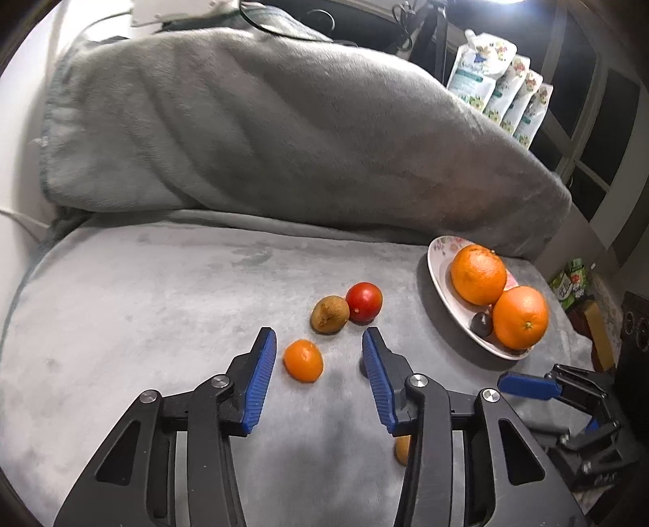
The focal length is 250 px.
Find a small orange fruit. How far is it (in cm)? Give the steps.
Position in the image: (303, 361)
Edges: (289, 376), (318, 347)
Size in the image = sqrt((318 - 289)^2 + (376 - 347)^2) = 41 px
True size ≈ 2.7 cm
Distance from the camera = focal length * true size / size in the image = 250 * 2.7 / 41 = 16.5 cm
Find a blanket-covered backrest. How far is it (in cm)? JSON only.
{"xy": [284, 142], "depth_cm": 18.9}
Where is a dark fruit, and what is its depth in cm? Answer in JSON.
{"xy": [482, 324], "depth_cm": 21.2}
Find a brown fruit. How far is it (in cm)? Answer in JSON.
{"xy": [329, 314], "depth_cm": 17.7}
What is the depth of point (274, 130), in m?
0.180
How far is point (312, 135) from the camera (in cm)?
18.7
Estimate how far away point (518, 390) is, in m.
0.130
